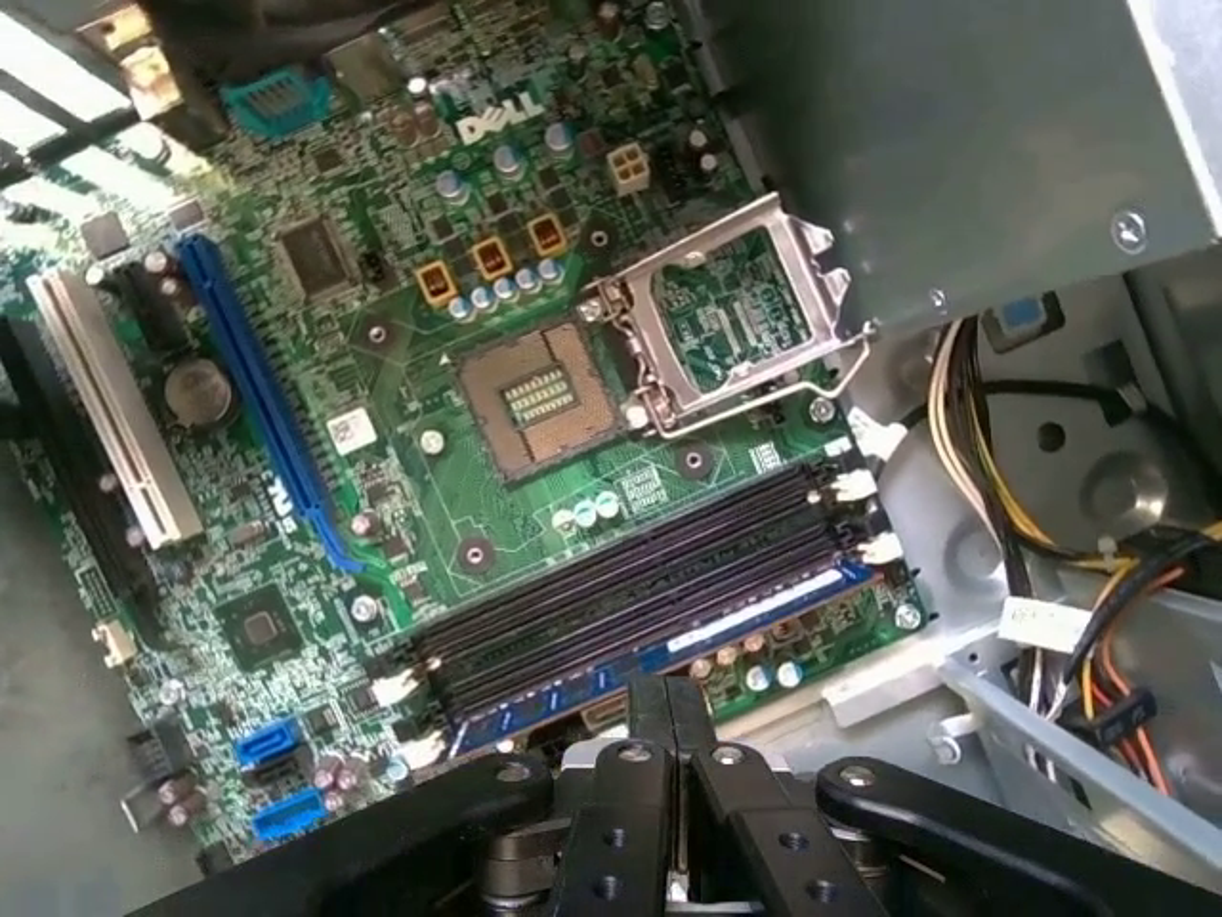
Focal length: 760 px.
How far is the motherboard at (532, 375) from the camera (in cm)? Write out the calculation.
Physical size ≈ 25.0 cm
Edges: (52, 517), (842, 284)
Apparent size = √((842 − 52)² + (517 − 284)²) = 824 px
Distance from the camera = focal length × physical size ÷ apparent size = 760 × 25.0 ÷ 824 = 23.1 cm
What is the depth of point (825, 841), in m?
0.089
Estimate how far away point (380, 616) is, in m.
0.239
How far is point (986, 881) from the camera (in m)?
0.089
